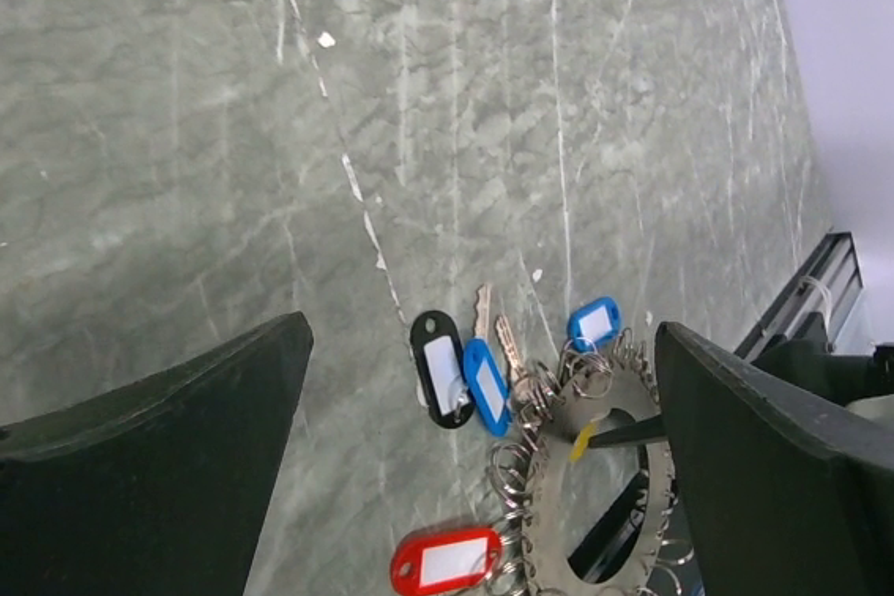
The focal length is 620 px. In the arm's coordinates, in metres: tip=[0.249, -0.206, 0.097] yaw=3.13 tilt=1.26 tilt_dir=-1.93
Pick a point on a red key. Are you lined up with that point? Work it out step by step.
Red key: at (432, 565)
Where the gripper would land if lowered vertically: (296, 346)
Gap right in the picture ≈ 0.064 m
Gap up in the picture ≈ -0.078 m
Picture right, in the arm's axes = (cos(yaw), sin(yaw)) = (cos(3.13), sin(3.13)) = (-1.000, 0.012)
Picture up, in the arm's axes = (-sin(yaw), cos(yaw)) = (-0.012, -1.000)
Move = gap right · picture right + gap up · picture up = 0.064 · (-1.000, 0.012) + (-0.078) · (-0.012, -1.000) = (-0.063, 0.079) m
Target = tip + move = (0.249, -0.206) + (-0.063, 0.079) = (0.186, -0.127) m
Length of the move = √((-0.063)² + 0.079²) = 0.101 m
Lined up (within 0.02 m)? 0.101 ≥ 0.02, so no
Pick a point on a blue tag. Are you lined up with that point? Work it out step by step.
Blue tag: at (481, 372)
Where the gripper would land if lowered vertically: (296, 346)
Gap right in the picture ≈ 0.079 m
Gap up in the picture ≈ -0.005 m
Picture right, in the arm's axes = (cos(yaw), sin(yaw)) = (cos(3.13), sin(3.13)) = (-1.000, 0.012)
Picture up, in the arm's axes = (-sin(yaw), cos(yaw)) = (-0.012, -1.000)
Move = gap right · picture right + gap up · picture up = 0.079 · (-1.000, 0.012) + (-0.005) · (-0.012, -1.000) = (-0.079, 0.006) m
Target = tip + move = (0.249, -0.206) + (-0.079, 0.006) = (0.170, -0.200) m
Length of the move = √((-0.079)² + 0.006²) = 0.079 m
Lined up (within 0.02 m)? 0.079 ≥ 0.02, so no
